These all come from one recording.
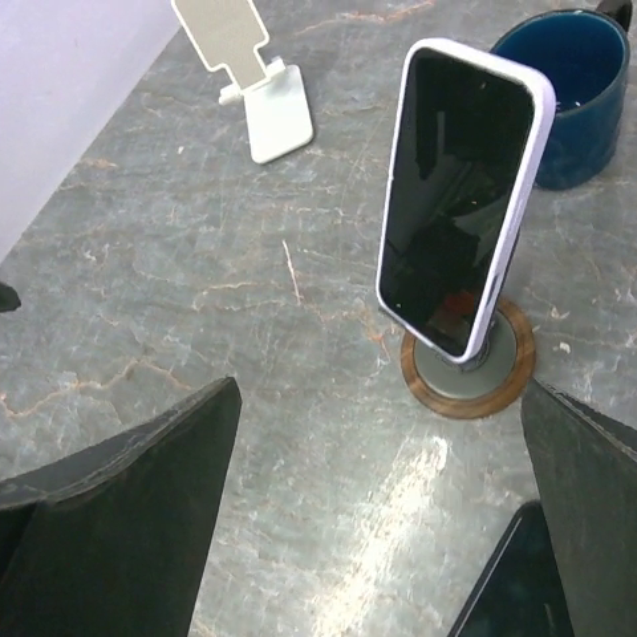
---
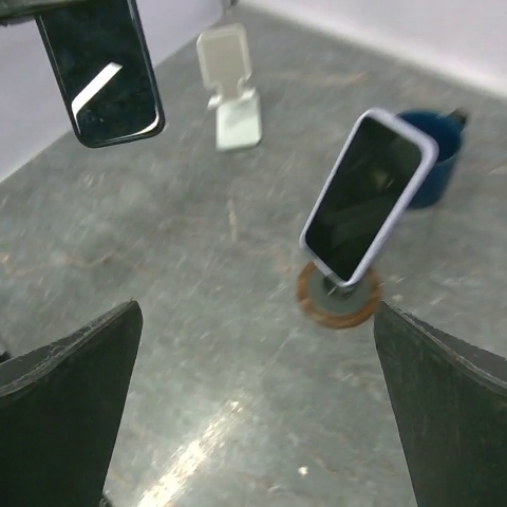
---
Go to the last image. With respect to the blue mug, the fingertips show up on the left side of the frame.
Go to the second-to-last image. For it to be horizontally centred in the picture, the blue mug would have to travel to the left.
